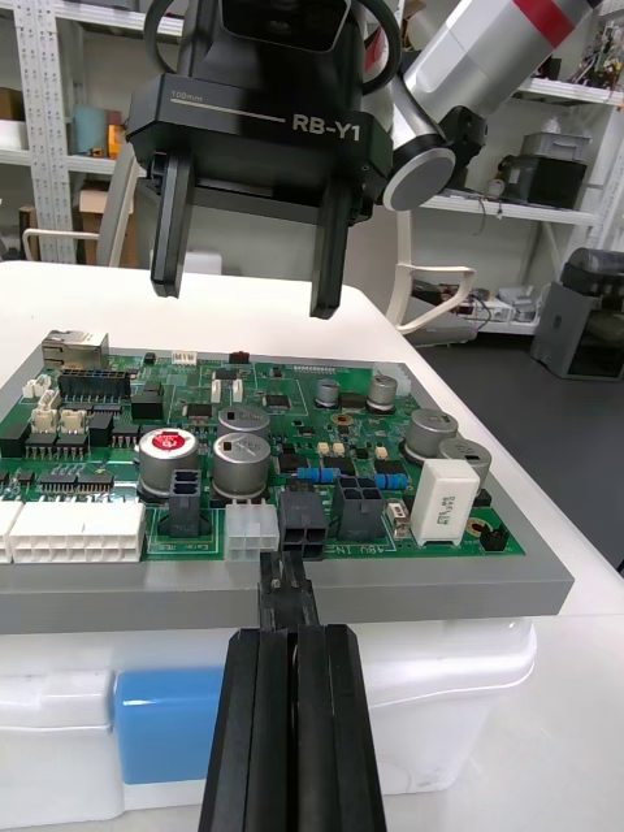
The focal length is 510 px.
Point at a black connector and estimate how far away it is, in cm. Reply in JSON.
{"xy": [303, 519], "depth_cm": 13.9}
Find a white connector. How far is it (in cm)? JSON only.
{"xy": [254, 531], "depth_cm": 13.7}
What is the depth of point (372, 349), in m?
0.794
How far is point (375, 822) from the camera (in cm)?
6.9
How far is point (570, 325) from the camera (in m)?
3.216
